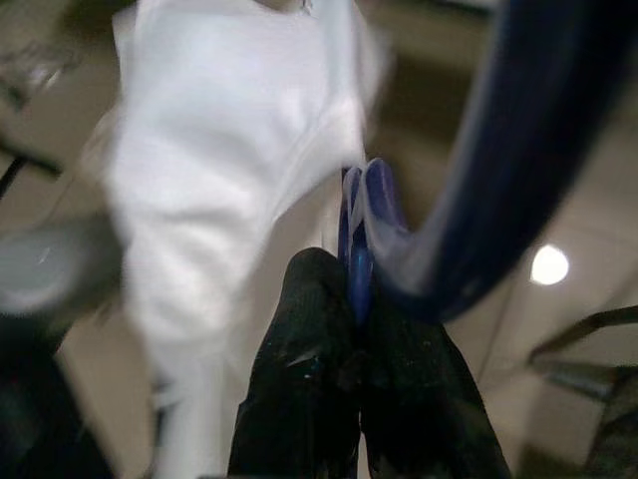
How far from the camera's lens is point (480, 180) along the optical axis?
0.234 feet

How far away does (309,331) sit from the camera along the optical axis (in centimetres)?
6.3

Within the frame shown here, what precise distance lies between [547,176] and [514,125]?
10 mm

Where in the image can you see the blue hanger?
(498, 170)

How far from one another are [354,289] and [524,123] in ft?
0.138

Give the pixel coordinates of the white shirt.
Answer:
[230, 161]

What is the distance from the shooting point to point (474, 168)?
0.239 feet

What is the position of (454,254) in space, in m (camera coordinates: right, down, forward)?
(0.025, 0.003, 0.075)

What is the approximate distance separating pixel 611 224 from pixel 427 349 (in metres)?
1.062

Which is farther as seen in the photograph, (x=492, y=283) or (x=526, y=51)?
(x=492, y=283)

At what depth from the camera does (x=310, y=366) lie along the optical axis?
5.8 centimetres

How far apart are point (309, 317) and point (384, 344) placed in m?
0.013

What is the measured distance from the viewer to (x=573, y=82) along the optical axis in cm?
6.0

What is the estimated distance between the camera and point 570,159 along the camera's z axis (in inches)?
2.75

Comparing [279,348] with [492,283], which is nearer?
[279,348]

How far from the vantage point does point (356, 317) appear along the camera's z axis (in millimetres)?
74

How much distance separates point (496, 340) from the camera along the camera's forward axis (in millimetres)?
880

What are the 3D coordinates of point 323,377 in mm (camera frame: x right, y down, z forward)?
(0, 20, 58)
